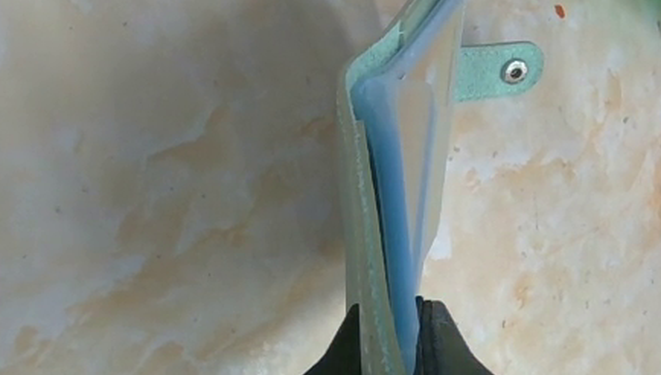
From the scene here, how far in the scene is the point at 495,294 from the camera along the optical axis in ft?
0.89

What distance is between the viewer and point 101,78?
0.18 m

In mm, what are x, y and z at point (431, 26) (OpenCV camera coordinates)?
(25, -39, 160)

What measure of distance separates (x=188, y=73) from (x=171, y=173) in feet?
0.10

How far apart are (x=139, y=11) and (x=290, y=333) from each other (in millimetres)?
106

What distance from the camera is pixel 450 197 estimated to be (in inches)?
10.04

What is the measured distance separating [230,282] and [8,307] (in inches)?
2.36

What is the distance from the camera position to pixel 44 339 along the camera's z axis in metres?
0.18

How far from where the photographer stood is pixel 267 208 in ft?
0.69

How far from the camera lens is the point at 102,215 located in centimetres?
18.4

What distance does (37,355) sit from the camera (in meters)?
0.17

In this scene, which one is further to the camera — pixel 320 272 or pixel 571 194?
pixel 571 194

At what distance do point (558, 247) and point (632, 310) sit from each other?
3.00 inches

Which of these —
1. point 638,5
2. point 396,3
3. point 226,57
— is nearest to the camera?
point 226,57

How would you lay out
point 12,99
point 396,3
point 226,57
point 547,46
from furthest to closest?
point 547,46, point 396,3, point 226,57, point 12,99

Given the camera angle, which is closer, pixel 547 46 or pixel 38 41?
pixel 38 41

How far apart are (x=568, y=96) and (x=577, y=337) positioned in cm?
11.5

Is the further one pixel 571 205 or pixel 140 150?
pixel 571 205

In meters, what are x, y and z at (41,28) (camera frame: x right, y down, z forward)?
(-0.072, -0.040, 0.176)

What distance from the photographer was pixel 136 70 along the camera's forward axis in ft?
0.62

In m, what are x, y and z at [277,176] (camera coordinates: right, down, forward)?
(-0.016, -0.003, 0.214)

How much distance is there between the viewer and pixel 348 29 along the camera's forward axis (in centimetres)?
22.8

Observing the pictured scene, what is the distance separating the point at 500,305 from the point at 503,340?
1.6cm
